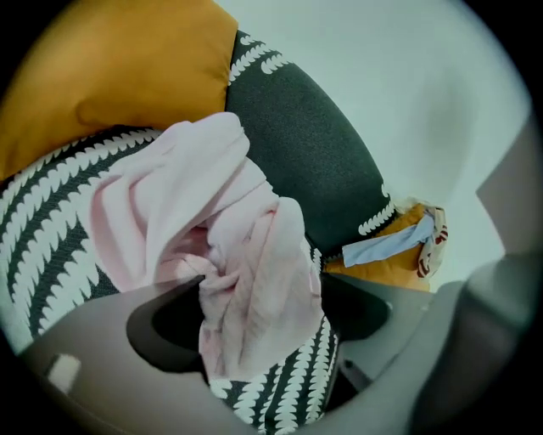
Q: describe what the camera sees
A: A grey gripper is at a crumpled pale pink cloth in front of black-and-white patterned fabric and mustard cushions, with a light blue cloth and a patterned cloth further back by a pale wall.
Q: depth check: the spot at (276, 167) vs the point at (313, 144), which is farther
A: the spot at (276, 167)
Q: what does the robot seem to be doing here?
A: It seems to be picking up or putting down a piece of cloth on a cushioned seat.
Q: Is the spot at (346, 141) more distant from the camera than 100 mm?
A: yep
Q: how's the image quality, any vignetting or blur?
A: Dark vignetted corners, slightly soft focus
